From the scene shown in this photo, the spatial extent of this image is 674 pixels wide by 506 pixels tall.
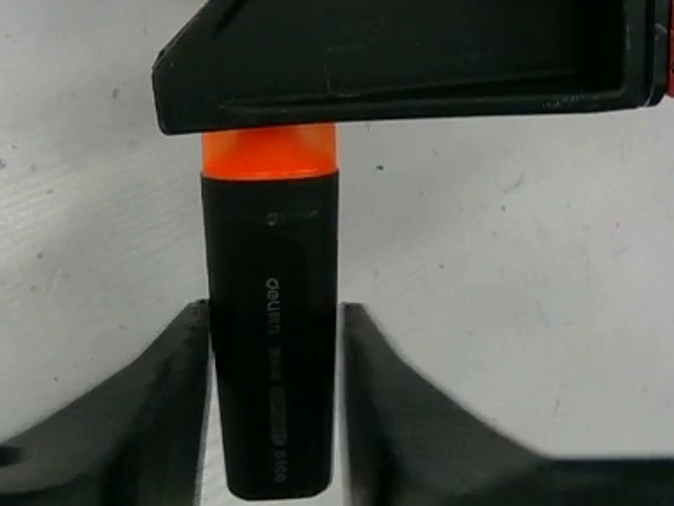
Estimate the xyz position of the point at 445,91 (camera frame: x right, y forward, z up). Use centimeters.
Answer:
(1.8, 11.4, 2.7)

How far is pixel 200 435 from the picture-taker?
14.1 centimetres

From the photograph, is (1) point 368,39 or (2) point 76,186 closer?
(1) point 368,39

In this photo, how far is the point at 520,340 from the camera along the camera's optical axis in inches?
11.87

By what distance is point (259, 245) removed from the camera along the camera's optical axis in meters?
0.130

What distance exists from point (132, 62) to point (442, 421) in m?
0.189

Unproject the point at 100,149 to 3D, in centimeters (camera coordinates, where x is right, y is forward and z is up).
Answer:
(-7.9, 22.4, 3.4)

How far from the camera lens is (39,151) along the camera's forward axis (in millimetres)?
214

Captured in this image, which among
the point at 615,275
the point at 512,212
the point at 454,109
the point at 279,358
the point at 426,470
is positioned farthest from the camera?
the point at 615,275

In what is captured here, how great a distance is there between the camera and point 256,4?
0.114 metres

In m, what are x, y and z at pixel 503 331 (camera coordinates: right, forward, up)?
(0.071, 0.297, -0.033)

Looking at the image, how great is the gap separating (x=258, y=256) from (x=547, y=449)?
0.709 ft

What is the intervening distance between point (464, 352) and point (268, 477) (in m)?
0.155

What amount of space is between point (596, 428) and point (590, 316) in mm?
50

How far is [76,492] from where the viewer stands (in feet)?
0.216

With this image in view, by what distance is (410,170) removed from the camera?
0.935 ft

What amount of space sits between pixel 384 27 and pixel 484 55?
0.017 meters

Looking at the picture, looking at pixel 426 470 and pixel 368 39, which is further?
pixel 368 39

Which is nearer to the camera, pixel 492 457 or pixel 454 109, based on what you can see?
pixel 492 457

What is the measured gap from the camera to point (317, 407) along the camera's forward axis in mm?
142

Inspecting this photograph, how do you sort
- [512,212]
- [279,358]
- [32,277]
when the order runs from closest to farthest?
[279,358], [32,277], [512,212]

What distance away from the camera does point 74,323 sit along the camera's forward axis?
21.3cm
